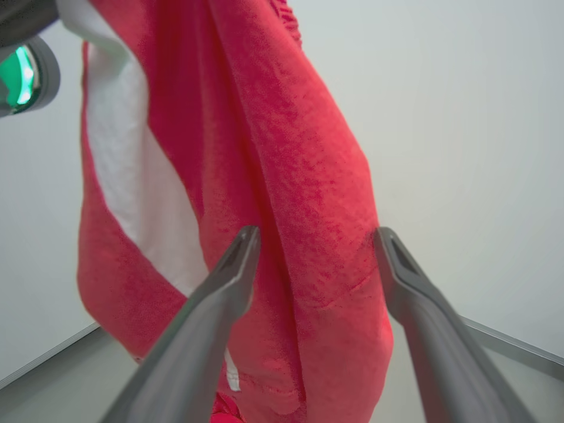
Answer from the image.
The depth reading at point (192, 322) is 7.2 cm.
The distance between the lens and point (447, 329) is 6.6 cm.
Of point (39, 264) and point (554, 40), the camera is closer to point (554, 40).
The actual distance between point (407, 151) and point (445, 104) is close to 11.0 cm.
